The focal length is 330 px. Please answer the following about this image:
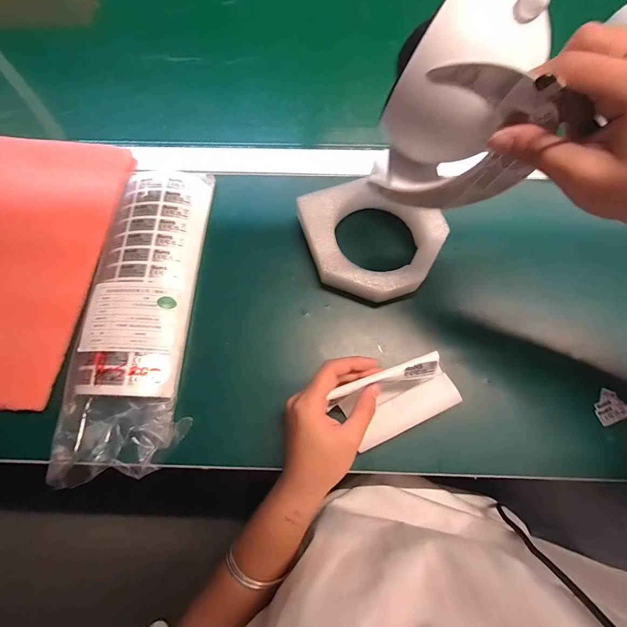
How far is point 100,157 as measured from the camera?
42.5 centimetres

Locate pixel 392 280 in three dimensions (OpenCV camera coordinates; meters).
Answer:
(0.081, -0.034, 0.343)

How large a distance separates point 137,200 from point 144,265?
0.089m

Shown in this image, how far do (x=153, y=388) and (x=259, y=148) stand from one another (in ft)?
1.077

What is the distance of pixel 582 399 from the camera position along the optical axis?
13.60 inches

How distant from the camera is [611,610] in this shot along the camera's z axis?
19.6 cm

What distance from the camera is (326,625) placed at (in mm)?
224

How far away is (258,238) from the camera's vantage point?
460 mm

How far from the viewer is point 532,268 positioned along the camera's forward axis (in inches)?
15.13

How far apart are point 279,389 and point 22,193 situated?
40.8 cm

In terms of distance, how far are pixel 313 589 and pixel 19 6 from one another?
3.272 feet

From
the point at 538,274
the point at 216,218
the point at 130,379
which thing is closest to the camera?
the point at 130,379

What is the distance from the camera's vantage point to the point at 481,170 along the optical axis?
0.237 metres

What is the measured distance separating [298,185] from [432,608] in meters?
0.446

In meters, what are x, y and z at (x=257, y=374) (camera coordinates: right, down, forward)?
(-0.078, 0.086, 0.466)

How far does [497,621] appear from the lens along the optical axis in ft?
0.681

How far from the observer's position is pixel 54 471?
1.008 ft

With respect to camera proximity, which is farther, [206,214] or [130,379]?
[206,214]

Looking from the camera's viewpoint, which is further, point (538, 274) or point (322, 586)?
point (538, 274)

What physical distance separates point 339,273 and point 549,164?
19.4 centimetres

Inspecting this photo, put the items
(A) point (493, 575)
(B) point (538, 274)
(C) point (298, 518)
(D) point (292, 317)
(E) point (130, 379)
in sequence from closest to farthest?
(A) point (493, 575)
(C) point (298, 518)
(E) point (130, 379)
(B) point (538, 274)
(D) point (292, 317)

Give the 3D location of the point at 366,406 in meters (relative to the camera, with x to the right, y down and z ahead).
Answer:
(0.047, 0.082, 0.292)

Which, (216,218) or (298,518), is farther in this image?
(216,218)
